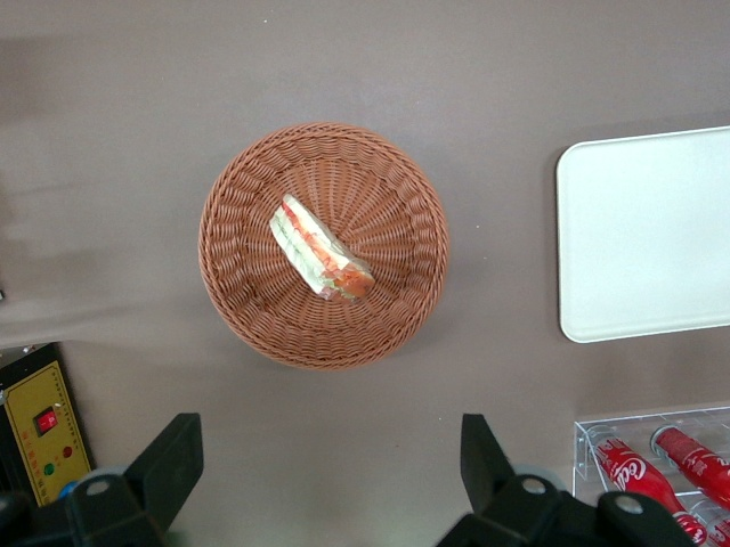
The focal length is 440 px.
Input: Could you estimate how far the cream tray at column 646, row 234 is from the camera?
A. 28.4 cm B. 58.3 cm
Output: B
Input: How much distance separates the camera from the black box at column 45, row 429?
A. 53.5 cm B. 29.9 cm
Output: A
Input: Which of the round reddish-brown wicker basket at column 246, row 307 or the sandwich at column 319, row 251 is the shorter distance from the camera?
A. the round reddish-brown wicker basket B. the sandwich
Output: B
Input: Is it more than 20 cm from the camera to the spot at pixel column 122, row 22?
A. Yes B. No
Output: A
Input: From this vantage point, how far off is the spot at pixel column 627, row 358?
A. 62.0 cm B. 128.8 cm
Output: A
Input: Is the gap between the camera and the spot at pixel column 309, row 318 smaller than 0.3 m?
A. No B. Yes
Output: A
